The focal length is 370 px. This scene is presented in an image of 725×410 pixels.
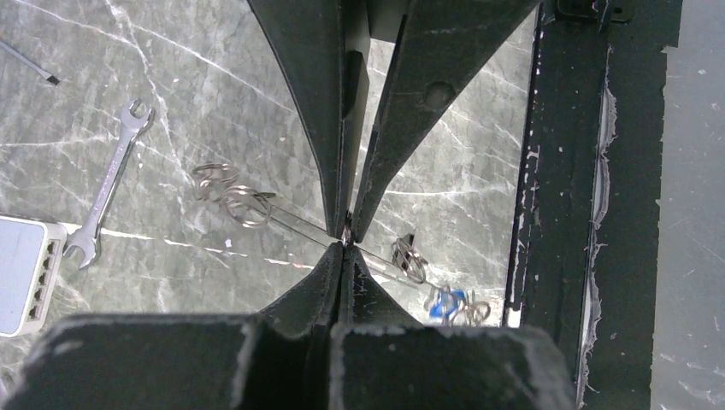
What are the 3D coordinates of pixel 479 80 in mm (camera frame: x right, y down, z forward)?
(112, -121, 351)

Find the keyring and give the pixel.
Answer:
(291, 224)

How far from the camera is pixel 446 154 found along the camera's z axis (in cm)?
34.3

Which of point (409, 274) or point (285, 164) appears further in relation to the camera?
point (285, 164)

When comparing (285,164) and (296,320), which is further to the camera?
(285,164)

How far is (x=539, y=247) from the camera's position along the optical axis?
32.3 cm

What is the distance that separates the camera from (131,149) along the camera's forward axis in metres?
0.36

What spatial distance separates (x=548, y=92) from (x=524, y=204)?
109 millimetres

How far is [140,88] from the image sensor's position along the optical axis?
1.233 feet

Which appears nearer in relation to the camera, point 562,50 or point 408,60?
point 408,60

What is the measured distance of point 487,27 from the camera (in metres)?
0.07

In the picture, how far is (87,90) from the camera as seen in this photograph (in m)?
0.38

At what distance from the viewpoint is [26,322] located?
0.33 m

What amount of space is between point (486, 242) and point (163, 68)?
1.193 ft

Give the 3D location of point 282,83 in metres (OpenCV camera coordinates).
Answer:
(-0.078, -0.123, 0.365)

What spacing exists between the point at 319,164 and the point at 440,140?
0.25 metres

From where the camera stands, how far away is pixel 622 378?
0.30 m

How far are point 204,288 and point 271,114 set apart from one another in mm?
177
